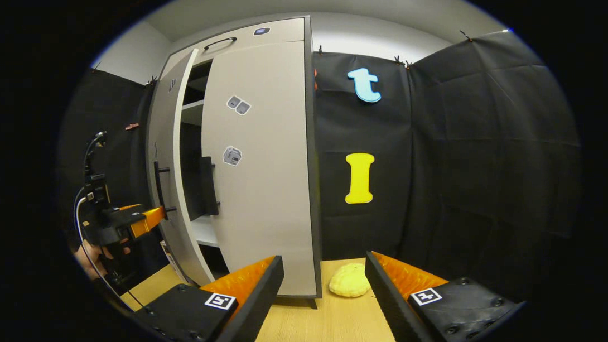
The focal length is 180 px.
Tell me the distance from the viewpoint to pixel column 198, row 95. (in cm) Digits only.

62.8

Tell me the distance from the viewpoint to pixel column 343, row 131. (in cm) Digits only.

96.9

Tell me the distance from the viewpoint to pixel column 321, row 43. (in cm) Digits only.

94.3

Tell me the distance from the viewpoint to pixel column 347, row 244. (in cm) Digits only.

102.3

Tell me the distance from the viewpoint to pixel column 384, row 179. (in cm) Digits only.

100.6

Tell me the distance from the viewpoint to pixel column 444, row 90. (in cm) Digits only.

67.8

